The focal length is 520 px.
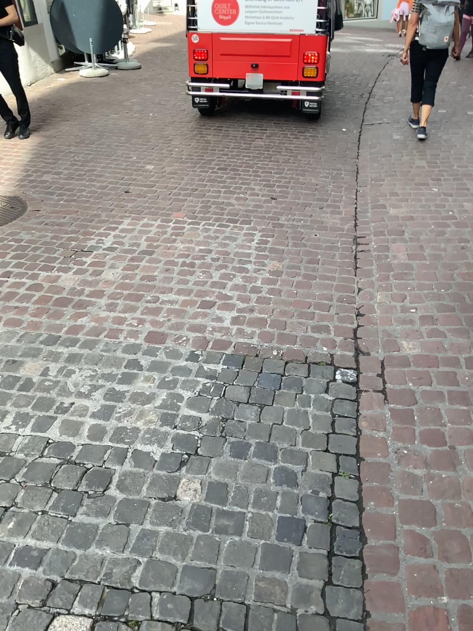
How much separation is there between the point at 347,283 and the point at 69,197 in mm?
2447

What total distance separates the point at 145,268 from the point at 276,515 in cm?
184

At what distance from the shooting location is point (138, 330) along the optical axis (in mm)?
2584

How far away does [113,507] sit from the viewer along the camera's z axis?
66.6 inches

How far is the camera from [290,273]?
309 cm

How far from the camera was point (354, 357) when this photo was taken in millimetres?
2383

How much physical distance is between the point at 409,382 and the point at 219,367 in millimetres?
815

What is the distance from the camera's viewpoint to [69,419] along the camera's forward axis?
6.70ft

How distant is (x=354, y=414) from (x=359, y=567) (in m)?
0.65

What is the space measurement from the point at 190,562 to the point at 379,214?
2971 mm

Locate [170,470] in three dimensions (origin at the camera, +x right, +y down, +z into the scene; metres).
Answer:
(-0.23, 0.57, 1.83)

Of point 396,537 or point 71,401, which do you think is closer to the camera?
point 396,537

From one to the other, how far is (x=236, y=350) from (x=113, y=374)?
1.86 ft

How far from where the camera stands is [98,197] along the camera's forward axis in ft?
13.8

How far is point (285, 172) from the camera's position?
15.4ft

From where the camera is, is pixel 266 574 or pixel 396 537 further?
pixel 396 537

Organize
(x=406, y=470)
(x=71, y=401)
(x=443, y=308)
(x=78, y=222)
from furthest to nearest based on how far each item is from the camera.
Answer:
(x=78, y=222) → (x=443, y=308) → (x=71, y=401) → (x=406, y=470)

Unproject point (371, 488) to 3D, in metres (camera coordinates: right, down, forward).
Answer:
(0.46, 0.61, 1.77)

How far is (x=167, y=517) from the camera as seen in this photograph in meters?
1.67

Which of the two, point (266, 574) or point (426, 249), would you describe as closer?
point (266, 574)

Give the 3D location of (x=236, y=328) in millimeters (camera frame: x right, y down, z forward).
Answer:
(5, 95, 2596)

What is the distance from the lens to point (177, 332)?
2.56 m

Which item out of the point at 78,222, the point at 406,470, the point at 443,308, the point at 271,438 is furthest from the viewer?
the point at 78,222
